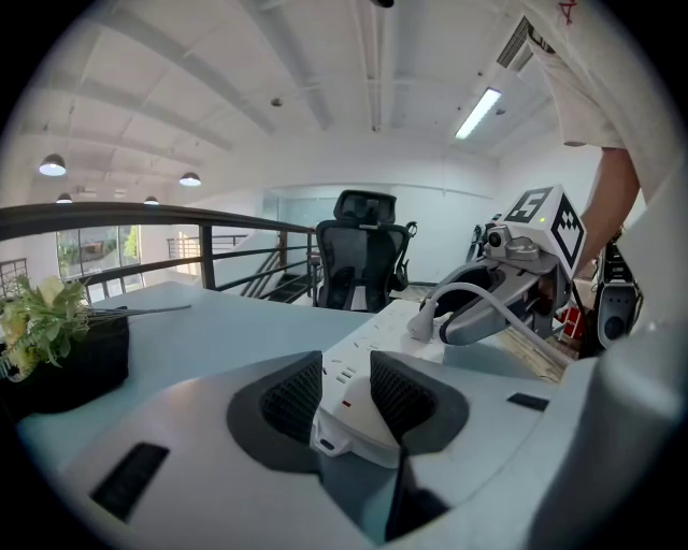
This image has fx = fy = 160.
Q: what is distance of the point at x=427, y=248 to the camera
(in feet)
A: 11.1
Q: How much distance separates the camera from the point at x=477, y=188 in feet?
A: 9.4
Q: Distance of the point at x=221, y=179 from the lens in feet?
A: 12.1
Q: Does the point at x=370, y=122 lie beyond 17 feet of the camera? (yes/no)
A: no
